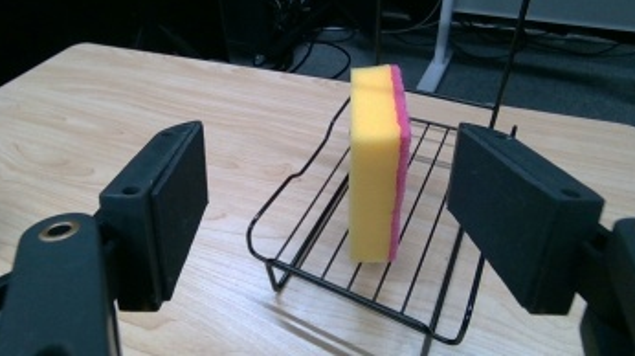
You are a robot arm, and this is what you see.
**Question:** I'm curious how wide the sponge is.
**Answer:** About 0.028 metres.

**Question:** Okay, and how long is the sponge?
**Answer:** About 0.124 metres.

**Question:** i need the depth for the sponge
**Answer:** About 0.199 metres.

